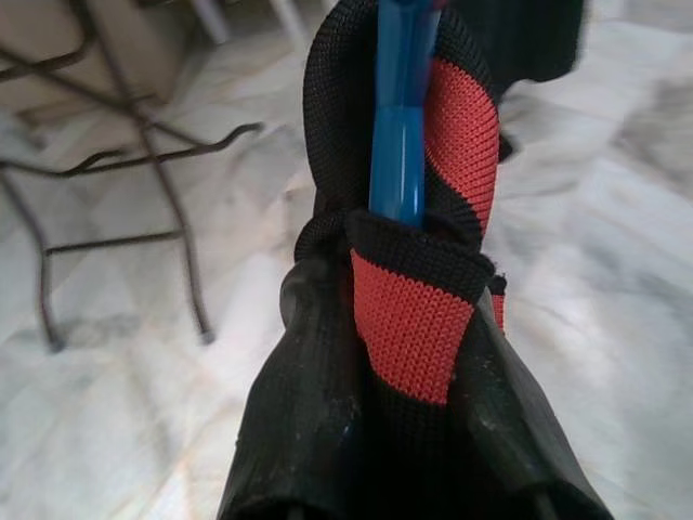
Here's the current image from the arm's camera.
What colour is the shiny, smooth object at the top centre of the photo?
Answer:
Blue
Tell me the distance from the viewpoint to the spot at column 417, row 314. In millimetres, please.
Answer:
56
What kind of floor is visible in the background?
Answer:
Pale marble-look floor
Measured from the camera, is the point at column 100, row 315 farther than the point at column 354, row 250? (yes/no)
Answer:
Yes.
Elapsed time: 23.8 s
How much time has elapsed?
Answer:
The elapsed time is 23.8 seconds.
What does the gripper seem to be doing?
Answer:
It seems to be holding a knitted fabric item next to a blue object.
